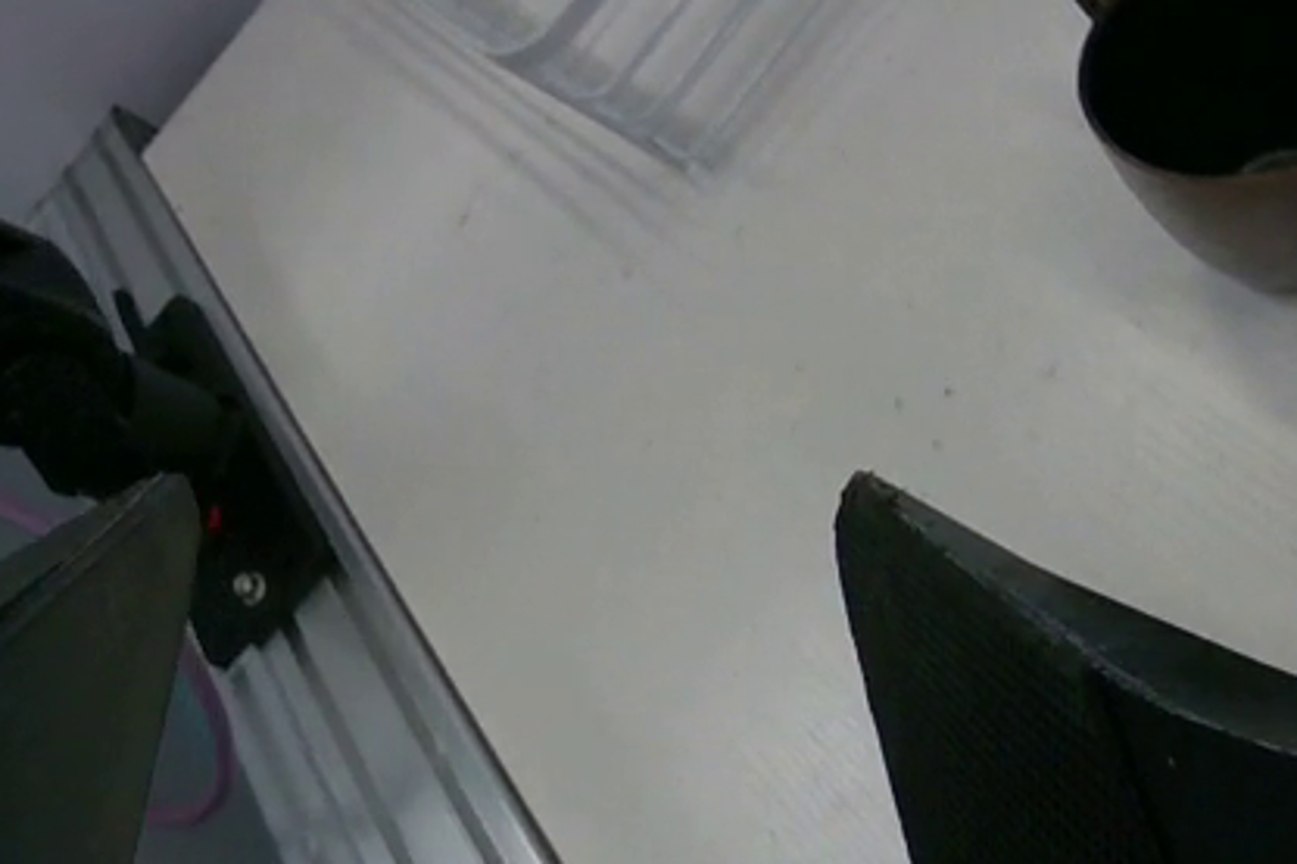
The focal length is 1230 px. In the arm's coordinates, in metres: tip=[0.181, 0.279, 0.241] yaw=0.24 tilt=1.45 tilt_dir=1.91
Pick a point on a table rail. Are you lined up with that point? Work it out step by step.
Table rail: at (372, 722)
Where the gripper would land if lowered vertically: (1060, 779)
Gap right in the picture ≈ -0.233 m
Gap up in the picture ≈ 0.046 m
Picture right, in the arm's axes = (cos(yaw), sin(yaw)) = (cos(0.24), sin(0.24)) = (0.971, 0.238)
Picture up, in the arm's axes = (-sin(yaw), cos(yaw)) = (-0.238, 0.971)
Move = gap right × picture right + gap up × picture up = -0.233 × (0.971, 0.238) + 0.046 × (-0.238, 0.971) = (-0.237, -0.011) m
Target = tip + move = (0.181, 0.279) + (-0.237, -0.011) = (-0.056, 0.268) m
Length of the move = √((-0.237)² + (-0.011)²) = 0.237 m
Lined up (within 0.02 m)? 0.237 ≥ 0.02, so no
